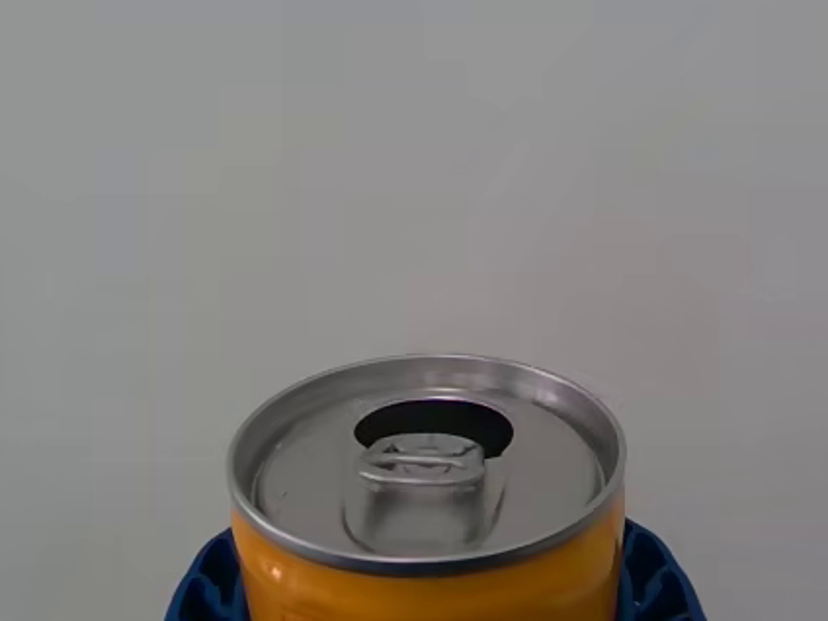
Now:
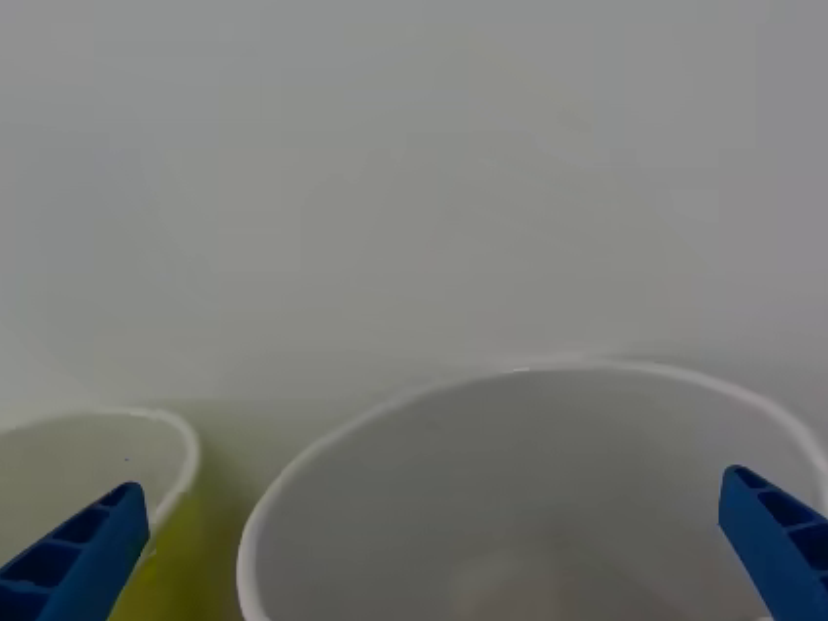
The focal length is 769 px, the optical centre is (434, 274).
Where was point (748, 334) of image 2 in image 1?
out of view
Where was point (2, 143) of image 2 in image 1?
out of view
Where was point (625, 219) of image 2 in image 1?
out of view
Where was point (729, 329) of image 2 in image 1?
out of view
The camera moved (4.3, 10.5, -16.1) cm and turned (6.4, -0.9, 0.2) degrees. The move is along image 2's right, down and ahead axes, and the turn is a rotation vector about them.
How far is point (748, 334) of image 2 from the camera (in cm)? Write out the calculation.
In image 1: out of view, so can't triangulate
Depth by eye ≈ 32.8 cm
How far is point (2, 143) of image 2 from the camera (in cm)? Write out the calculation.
In image 1: out of view, so can't triangulate
Depth by eye ≈ 36.7 cm
